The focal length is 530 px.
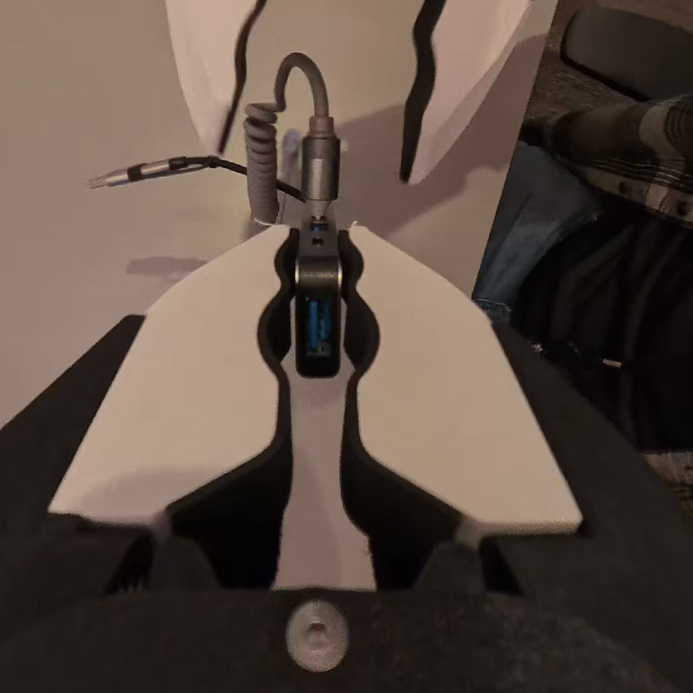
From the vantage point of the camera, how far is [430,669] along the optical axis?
0.05m

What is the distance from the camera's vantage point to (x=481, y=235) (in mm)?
456

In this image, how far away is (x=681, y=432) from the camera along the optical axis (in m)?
0.40

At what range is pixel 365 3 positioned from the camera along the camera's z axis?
17.10 inches

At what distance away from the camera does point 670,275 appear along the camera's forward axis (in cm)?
43.7

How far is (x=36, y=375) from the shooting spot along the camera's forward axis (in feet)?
1.32

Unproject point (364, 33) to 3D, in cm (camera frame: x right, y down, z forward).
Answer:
(1.6, -28.4, 43.5)

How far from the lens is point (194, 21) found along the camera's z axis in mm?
114

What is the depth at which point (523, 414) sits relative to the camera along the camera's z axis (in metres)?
0.08

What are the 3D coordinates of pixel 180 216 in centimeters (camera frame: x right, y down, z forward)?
(-13.7, -11.2, 41.6)

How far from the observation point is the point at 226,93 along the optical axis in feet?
0.41

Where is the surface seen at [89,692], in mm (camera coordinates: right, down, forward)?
(-22, 29, 49)
